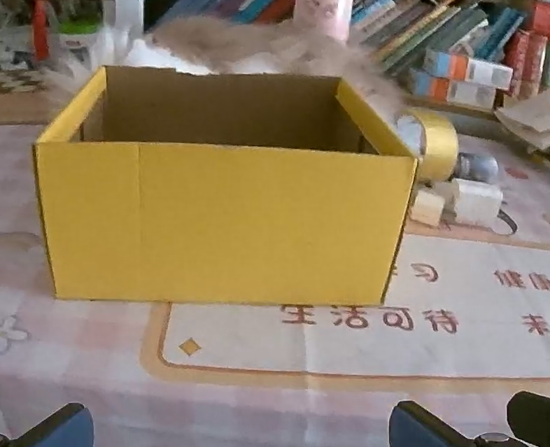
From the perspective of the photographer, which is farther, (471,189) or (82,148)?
(471,189)

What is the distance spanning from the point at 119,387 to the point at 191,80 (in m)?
0.316

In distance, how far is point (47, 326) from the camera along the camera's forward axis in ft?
1.073

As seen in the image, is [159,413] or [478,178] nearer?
[159,413]

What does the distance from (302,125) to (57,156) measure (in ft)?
0.940

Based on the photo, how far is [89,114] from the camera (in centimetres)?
42.4

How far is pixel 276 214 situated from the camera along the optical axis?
33.7 centimetres

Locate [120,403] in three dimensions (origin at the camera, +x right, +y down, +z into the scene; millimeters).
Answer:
(-93, 108, 290)

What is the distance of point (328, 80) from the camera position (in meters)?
0.511

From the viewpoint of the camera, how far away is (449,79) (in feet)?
2.702

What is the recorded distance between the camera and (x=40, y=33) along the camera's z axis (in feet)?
2.492

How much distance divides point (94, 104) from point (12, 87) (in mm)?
327

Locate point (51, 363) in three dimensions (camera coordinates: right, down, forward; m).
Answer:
(-0.141, 0.086, 0.298)

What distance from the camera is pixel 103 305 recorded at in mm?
353

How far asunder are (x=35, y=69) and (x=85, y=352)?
619 millimetres

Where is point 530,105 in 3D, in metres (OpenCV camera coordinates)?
(0.426, -0.205, 0.787)

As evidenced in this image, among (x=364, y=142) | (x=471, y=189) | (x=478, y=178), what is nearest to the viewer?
(x=364, y=142)

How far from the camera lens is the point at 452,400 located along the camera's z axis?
1.015 feet

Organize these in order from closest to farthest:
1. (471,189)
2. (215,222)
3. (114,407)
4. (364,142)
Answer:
(114,407)
(215,222)
(364,142)
(471,189)

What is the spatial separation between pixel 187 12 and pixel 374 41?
12.68 inches

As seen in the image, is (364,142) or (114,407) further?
(364,142)

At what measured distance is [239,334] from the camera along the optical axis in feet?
1.129

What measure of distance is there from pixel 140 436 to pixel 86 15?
0.859 meters
